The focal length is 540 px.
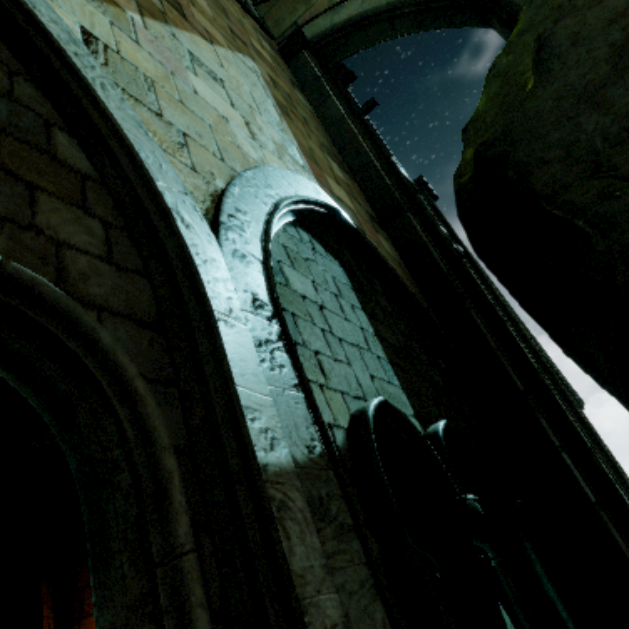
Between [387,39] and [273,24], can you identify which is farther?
[273,24]

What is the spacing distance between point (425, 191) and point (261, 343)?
11.6 m

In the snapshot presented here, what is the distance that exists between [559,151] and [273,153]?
2.28m

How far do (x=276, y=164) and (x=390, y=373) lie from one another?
198 cm

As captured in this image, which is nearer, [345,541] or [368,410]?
[345,541]

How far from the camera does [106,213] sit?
2.04 m

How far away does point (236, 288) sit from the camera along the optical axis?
2.33 metres

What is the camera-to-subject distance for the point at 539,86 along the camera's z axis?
4571 millimetres

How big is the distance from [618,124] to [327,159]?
3.44m

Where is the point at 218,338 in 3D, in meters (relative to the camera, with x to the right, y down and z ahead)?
(-0.35, 0.08, 1.90)

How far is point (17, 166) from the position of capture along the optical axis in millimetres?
1758

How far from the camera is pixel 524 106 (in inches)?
180

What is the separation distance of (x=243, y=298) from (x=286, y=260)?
3.83 feet

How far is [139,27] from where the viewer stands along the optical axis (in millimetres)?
3573

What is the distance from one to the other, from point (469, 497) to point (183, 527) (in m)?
2.13

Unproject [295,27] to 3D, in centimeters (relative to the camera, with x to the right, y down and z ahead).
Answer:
(-36, -519, 941)

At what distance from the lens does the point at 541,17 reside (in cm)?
590

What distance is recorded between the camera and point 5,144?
70.1 inches

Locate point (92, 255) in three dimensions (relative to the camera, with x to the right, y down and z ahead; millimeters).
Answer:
(-781, -210, 1834)

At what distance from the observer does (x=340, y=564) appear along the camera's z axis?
179 cm

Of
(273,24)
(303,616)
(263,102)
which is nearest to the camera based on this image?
(303,616)

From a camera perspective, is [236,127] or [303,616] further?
[236,127]

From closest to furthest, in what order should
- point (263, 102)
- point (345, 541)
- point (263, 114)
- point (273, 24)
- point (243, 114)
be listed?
point (345, 541) → point (243, 114) → point (263, 114) → point (263, 102) → point (273, 24)
